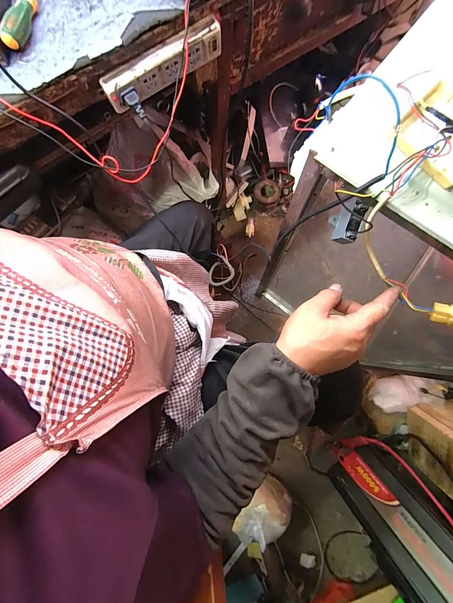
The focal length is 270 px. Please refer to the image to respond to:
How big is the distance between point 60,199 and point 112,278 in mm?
916

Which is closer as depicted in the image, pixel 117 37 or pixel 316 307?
pixel 316 307

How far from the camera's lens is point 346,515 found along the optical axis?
39.68 inches

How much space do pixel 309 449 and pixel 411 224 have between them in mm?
979

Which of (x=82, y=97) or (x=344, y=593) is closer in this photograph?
(x=82, y=97)

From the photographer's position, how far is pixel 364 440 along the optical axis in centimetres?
92.6

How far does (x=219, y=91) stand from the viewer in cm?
58.7

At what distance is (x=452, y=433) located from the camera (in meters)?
0.772

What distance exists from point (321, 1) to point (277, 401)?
82.2 centimetres

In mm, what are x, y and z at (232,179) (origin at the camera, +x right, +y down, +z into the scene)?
(25, -526, 1134)

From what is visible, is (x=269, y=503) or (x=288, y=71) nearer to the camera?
(x=269, y=503)

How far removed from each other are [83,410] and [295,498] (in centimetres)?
109.4

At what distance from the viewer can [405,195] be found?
0.932ft

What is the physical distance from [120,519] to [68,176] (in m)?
1.164

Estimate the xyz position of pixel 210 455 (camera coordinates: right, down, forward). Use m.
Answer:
(-0.017, 0.173, 0.324)

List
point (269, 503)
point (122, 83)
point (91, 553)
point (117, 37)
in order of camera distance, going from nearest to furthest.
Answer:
point (91, 553) < point (117, 37) < point (122, 83) < point (269, 503)

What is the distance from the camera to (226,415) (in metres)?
0.335

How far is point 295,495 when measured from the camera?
1.022m

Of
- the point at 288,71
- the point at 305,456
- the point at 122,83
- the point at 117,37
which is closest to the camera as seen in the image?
the point at 117,37

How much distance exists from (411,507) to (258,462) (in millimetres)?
737

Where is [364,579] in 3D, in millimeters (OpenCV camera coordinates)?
(457, 910, 955)

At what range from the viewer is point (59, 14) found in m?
0.387

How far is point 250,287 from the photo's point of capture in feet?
3.718
